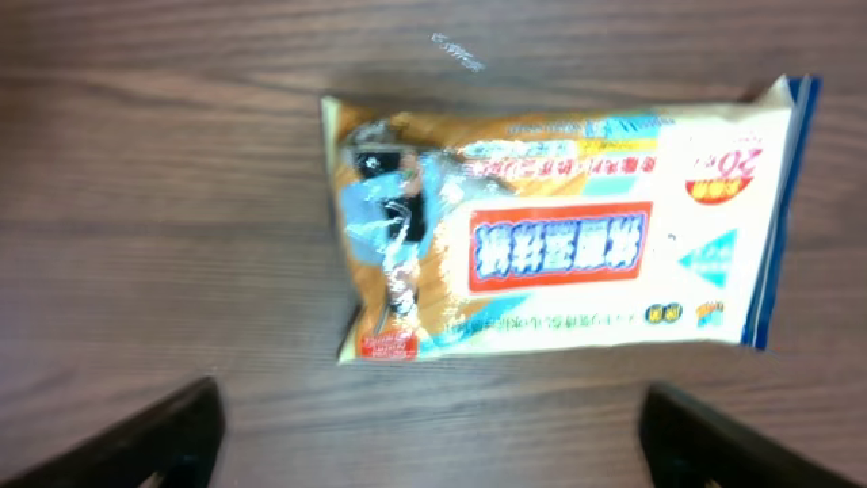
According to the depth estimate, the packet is 0.195 m from the camera.
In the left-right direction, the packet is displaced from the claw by 0.054 m right.
